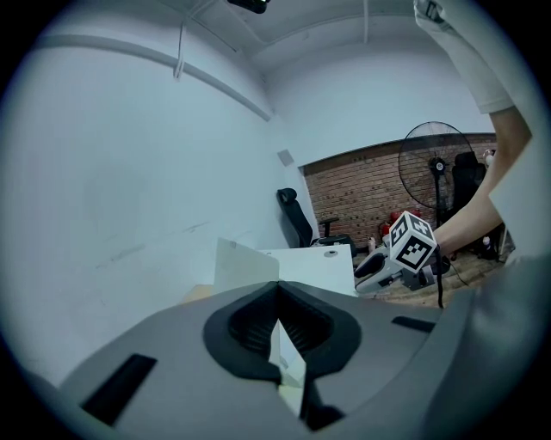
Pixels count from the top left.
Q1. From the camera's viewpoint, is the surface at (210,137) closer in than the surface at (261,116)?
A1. Yes.

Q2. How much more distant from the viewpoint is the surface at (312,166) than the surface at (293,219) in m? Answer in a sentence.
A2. I'd say 0.51 m.

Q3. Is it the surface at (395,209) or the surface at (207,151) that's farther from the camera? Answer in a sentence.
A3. The surface at (395,209) is deeper.

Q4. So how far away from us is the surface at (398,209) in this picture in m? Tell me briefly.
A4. Looks like 1.41 m.

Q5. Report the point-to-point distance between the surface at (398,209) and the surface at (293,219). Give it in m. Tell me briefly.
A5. About 1.53 m.

